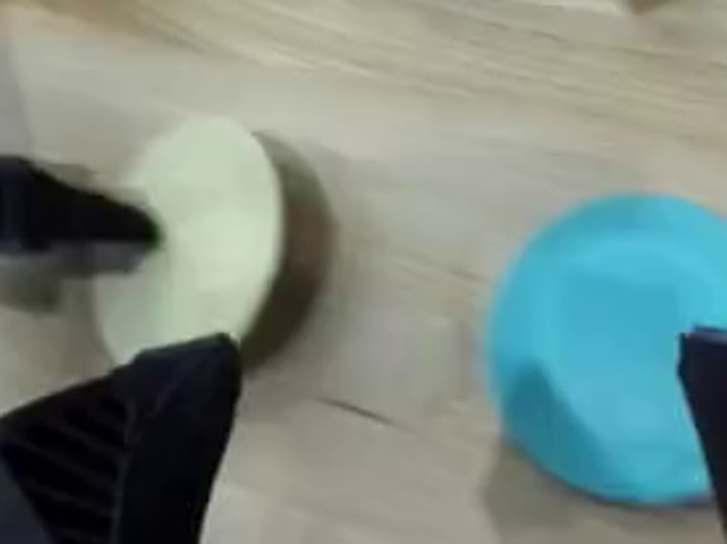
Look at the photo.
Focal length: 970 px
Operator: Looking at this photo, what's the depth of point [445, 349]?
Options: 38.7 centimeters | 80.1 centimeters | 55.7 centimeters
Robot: 38.7 centimeters
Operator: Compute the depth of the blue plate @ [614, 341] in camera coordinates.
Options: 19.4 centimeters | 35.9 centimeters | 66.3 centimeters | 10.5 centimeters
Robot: 35.9 centimeters
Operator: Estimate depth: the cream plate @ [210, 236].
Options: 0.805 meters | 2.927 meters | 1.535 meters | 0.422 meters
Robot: 0.422 meters
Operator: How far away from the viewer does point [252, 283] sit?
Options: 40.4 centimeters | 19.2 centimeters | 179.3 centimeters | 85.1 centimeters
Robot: 40.4 centimeters
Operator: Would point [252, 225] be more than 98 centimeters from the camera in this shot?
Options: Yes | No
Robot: No
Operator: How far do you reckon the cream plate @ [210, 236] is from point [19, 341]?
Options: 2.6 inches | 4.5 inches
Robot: 4.5 inches
